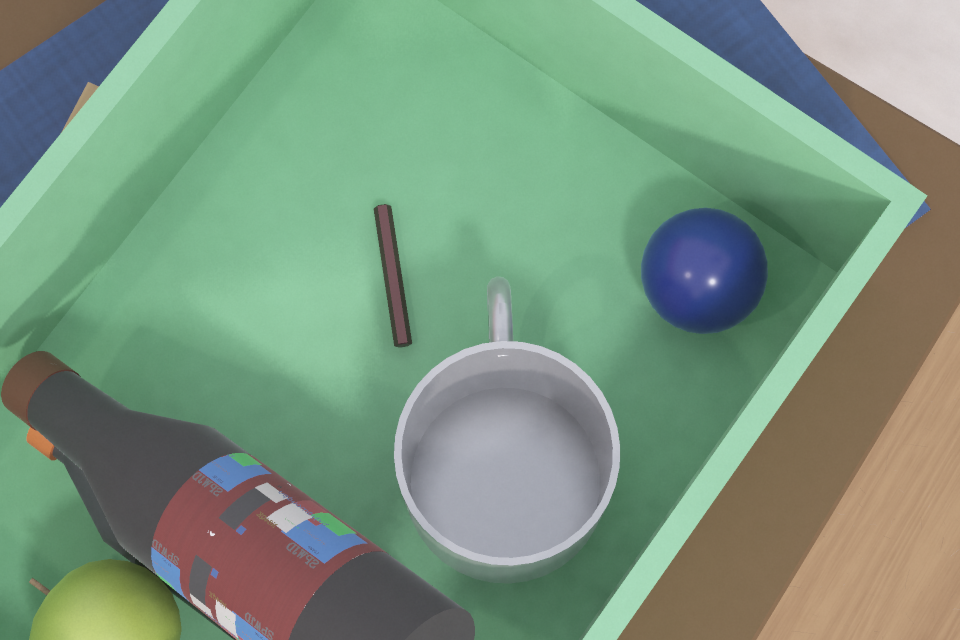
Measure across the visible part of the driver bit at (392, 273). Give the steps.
Real span ≈ 6.8 cm
Edges: (382, 204), (403, 346)
Span in pixels = √((403 - 382)² + (346 - 204)²) = 144 px
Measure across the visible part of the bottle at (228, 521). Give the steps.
Real span ≈ 5.9 cm
Edges: (178, 592), (268, 467)
Span in pixels = √((268 - 178)² + (592 - 467)²) = 154 px
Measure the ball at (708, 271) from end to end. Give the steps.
Real span ≈ 5.5 cm
Edges: (641, 271), (767, 271)
Span in pixels = 767 - 641 = 126 px
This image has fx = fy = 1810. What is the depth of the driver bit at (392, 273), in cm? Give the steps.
Depth = focal length · real span / span in pixels = 1810 · 6.8 / 144 = 85.5 cm
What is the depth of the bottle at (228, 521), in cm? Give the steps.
Depth = focal length · real span / span in pixels = 1810 · 5.9 / 154 = 69.3 cm
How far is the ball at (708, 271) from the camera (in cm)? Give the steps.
Depth = focal length · real span / span in pixels = 1810 · 5.5 / 126 = 79.0 cm
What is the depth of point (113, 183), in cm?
79.4
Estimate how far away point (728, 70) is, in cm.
74.4
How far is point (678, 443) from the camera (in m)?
0.828
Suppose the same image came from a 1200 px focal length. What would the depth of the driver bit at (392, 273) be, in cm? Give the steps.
Depth = focal length · real span / span in pixels = 1200 · 6.8 / 144 = 56.7 cm
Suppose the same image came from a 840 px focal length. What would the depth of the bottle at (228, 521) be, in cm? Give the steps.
Depth = focal length · real span / span in pixels = 840 · 5.9 / 154 = 32.2 cm
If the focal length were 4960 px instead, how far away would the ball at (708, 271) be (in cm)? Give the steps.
Depth = focal length · real span / span in pixels = 4960 · 5.5 / 126 = 216.5 cm
